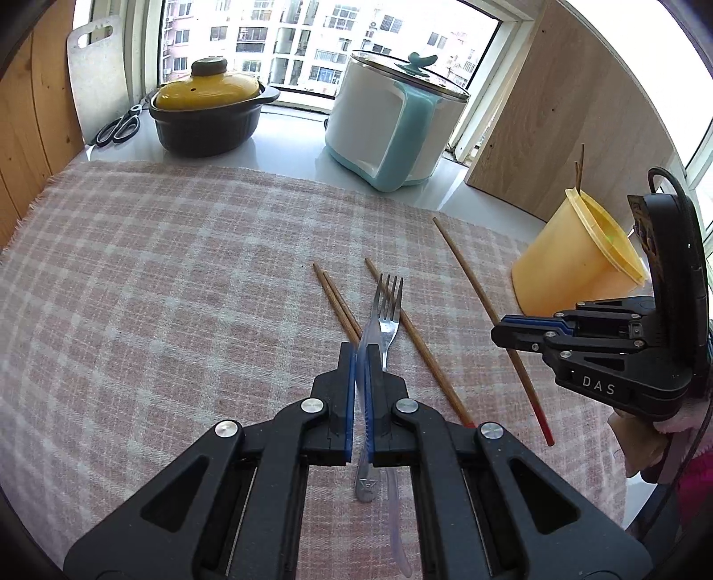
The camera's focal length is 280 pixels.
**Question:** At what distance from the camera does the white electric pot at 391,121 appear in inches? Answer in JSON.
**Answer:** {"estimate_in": 10.2}

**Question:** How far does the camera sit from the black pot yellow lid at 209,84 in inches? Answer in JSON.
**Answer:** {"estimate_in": 8.9}

